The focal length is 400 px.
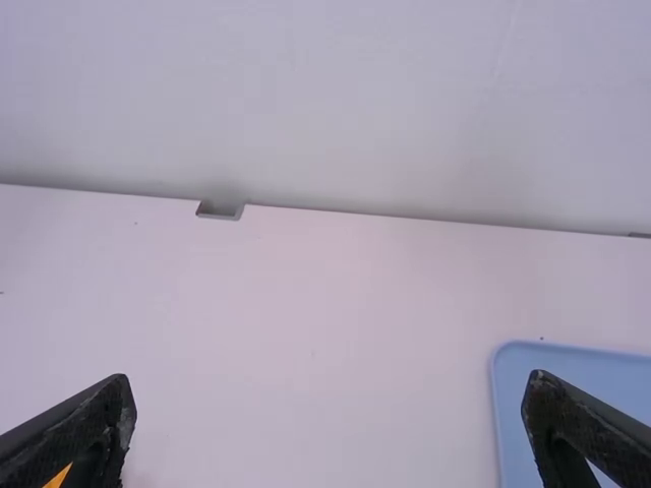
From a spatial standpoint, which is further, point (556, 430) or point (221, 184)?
point (221, 184)

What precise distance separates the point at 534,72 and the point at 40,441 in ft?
1.532

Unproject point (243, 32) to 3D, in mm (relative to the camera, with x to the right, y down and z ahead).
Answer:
(-85, -222, 405)

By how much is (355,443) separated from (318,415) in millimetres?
44

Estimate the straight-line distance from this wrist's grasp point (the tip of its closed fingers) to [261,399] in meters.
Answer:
0.335

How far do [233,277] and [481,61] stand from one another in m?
0.363

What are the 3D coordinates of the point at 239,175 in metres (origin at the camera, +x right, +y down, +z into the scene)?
(-0.123, -0.103, 0.561)

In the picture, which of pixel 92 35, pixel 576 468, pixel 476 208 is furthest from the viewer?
pixel 476 208

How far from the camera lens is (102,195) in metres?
0.587

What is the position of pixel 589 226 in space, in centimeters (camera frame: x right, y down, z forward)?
(36.1, -3.1, 54.4)

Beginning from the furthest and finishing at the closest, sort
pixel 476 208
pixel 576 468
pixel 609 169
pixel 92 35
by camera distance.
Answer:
pixel 476 208
pixel 609 169
pixel 92 35
pixel 576 468

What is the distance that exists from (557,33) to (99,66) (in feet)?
1.599

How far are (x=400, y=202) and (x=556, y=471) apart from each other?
19.48 inches

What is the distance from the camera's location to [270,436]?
0.380 metres

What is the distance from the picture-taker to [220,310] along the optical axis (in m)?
0.465

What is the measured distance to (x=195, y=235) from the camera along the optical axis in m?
0.537

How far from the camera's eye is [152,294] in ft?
1.574

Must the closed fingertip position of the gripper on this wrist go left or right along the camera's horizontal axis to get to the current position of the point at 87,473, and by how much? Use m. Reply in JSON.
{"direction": "left", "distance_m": 0.050}

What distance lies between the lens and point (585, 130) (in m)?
0.437

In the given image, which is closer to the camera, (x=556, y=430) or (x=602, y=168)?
(x=556, y=430)

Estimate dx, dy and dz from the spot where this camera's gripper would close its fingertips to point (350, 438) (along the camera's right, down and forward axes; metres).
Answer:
(0.022, 0.146, 0.283)

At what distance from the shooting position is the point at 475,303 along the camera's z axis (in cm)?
46.7

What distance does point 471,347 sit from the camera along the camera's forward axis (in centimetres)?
43.3

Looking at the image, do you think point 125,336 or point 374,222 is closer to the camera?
point 125,336

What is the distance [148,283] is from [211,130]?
0.680ft

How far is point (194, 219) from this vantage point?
0.555 metres

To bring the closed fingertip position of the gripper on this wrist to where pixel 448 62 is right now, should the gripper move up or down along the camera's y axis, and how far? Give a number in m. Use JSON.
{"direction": "up", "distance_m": 0.223}
